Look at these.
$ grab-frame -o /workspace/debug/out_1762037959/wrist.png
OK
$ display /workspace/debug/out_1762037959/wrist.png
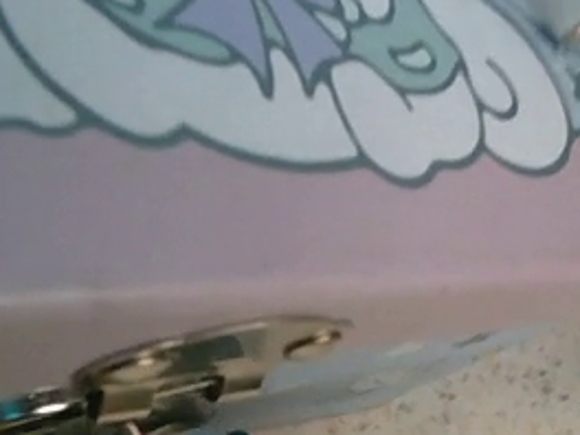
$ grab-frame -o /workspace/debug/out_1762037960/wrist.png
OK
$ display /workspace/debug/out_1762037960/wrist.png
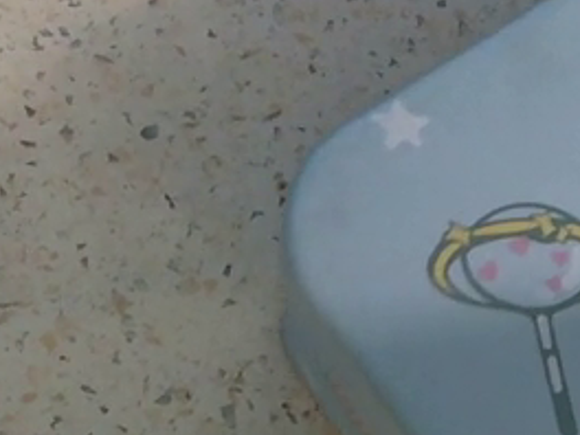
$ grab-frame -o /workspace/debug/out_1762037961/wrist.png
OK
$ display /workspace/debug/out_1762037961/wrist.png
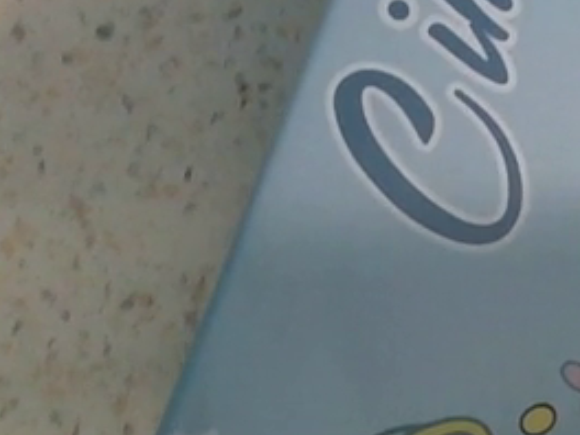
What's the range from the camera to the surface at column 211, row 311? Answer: approximately 8.7 cm
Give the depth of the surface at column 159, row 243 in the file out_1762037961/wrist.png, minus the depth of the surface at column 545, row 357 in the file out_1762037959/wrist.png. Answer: -3.3 cm
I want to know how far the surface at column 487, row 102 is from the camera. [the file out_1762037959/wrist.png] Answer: approximately 8.3 cm
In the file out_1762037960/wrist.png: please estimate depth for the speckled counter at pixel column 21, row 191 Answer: approximately 16.9 cm
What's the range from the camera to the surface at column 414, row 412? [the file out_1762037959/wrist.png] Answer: approximately 16.3 cm
